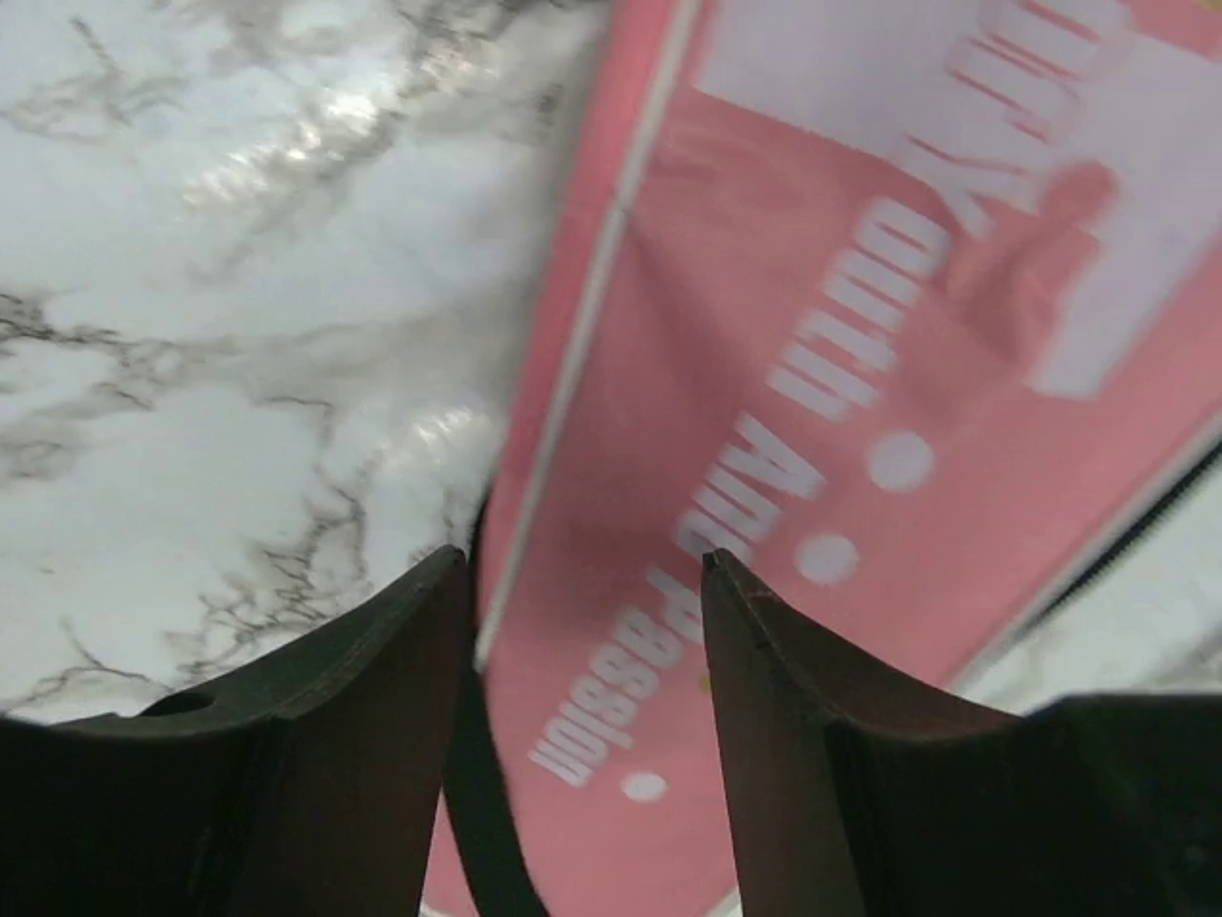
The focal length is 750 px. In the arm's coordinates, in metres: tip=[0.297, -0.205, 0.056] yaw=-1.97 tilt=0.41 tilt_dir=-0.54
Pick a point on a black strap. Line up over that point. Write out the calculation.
Black strap: at (478, 797)
Where the gripper would land: (581, 500)
Error right in the image ≈ -0.032 m
Error up in the image ≈ -0.095 m
Image right, in the arm's axes = (cos(yaw), sin(yaw)) = (cos(-1.97), sin(-1.97)) = (-0.389, -0.921)
Image up, in the arm's axes = (-sin(yaw), cos(yaw)) = (0.921, -0.389)
Move = error right × image right + error up × image up = -0.032 × (-0.389, -0.921) + (-0.095) × (0.921, -0.389) = (-0.075, 0.066) m
Target = tip + move = (0.297, -0.205) + (-0.075, 0.066) = (0.222, -0.139) m
Distance to move = √((-0.075)² + 0.066²) = 0.100 m
Lined up already (within 0.02 m)? 0.100 ≥ 0.02, so no
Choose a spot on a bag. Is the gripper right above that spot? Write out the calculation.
Bag: at (881, 319)
Where the gripper would land: (581, 500)
Error right in the image ≈ 0.061 m
Error up in the image ≈ 0.044 m
Image right, in the arm's axes = (cos(yaw), sin(yaw)) = (cos(-1.97), sin(-1.97)) = (-0.389, -0.921)
Image up, in the arm's axes = (-sin(yaw), cos(yaw)) = (0.921, -0.389)
Move = error right × image right + error up × image up = 0.061 × (-0.389, -0.921) + 0.044 × (0.921, -0.389) = (0.017, -0.073) m
Target = tip + move = (0.297, -0.205) + (0.017, -0.073) = (0.314, -0.278) m
Distance to move = √(0.017² + (-0.073)²) = 0.075 m
Lined up (within 0.02 m)? 0.075 ≥ 0.02, so no
